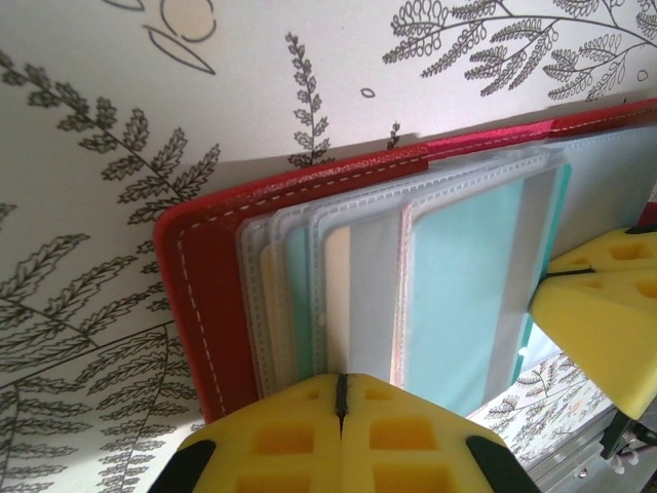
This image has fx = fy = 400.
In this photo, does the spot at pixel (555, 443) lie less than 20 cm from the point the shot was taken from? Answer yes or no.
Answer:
No.
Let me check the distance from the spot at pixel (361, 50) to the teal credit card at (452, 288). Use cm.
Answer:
5.9
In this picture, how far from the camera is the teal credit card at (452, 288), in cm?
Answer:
10.0
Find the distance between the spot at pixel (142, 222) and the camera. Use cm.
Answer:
6.5
